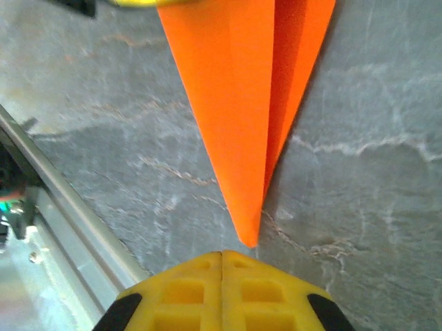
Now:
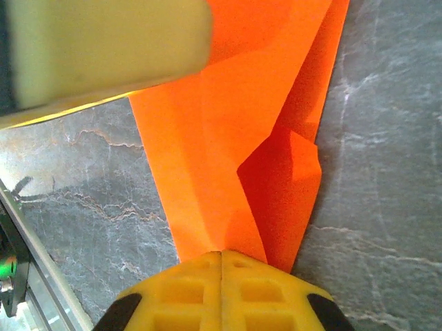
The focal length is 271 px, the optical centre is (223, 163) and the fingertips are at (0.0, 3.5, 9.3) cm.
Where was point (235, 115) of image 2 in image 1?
out of view
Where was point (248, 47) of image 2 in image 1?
out of view
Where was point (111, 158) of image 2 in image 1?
[132, 59]
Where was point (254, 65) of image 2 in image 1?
out of view
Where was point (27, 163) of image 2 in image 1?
[37, 89]
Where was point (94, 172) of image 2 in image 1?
[112, 78]
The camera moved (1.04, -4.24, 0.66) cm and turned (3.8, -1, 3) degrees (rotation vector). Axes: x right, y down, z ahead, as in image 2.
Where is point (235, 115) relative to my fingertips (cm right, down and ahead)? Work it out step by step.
In image 1: out of view, so can't triangulate
Estimated depth ≈ 8.9 cm
Right of the camera = (x - centre x) * depth / focal length = (235 - 223) * 8.9 / 271 = 0.4 cm
Down from the camera = (y - centre y) * depth / focal length = (115 - 163) * 8.9 / 271 = -1.6 cm
From the fingertips = (right, down, depth) - fingertips = (0.4, -1.6, 8.9) - (0.0, 3.5, 9.3) = (0.4, -5.1, -0.4) cm
Is that point where the fingertips would close? no
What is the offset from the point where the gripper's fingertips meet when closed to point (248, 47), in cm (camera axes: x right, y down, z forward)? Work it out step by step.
In image 1: out of view, so can't triangulate
Estimated depth ≈ 8.6 cm
Right of the camera = (x - centre x) * depth / focal length = (248 - 223) * 8.6 / 271 = 0.8 cm
Down from the camera = (y - centre y) * depth / focal length = (47 - 163) * 8.6 / 271 = -3.7 cm
From the fingertips = (right, down, depth) - fingertips = (0.8, -3.7, 8.6) - (0.0, 3.5, 9.3) = (0.8, -7.2, -0.7) cm
Is that point where the fingertips would close? no
